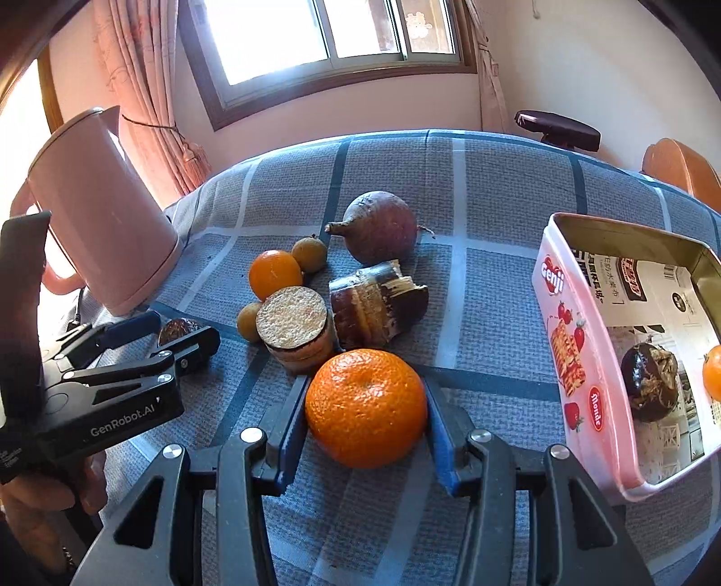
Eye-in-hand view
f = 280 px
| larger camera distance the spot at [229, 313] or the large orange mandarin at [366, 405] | The spot at [229, 313]. |
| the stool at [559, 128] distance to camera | 105.1 cm. |
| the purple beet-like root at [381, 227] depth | 15.7 cm. |
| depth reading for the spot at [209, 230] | 26.4 cm. |
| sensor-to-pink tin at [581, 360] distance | 8.9 cm. |
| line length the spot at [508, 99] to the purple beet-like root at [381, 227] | 238.6 cm. |
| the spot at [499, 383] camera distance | 12.0 cm. |
